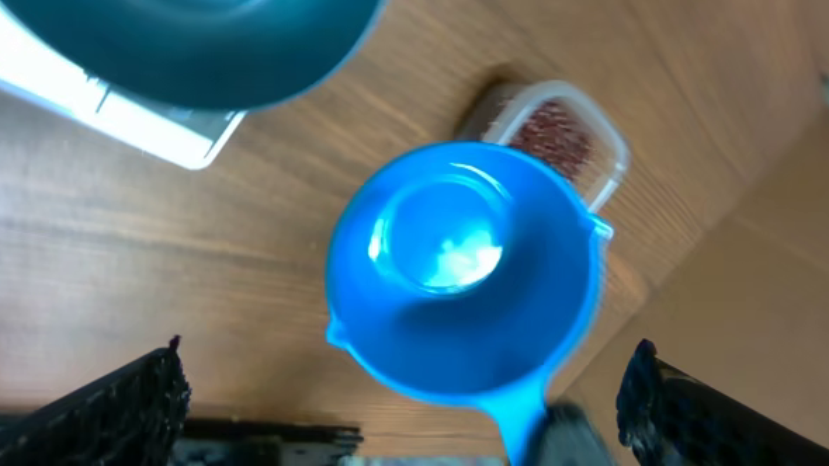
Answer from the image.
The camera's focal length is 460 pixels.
Query: After spinning the image a full circle, would the scale at <7, 59> lie left or right of centre?
Result: left
Query: Suppose the image were accidentally flipped top-to-bottom. On which side of centre would the scale at <7, 59> then be, right or left?
Result: left
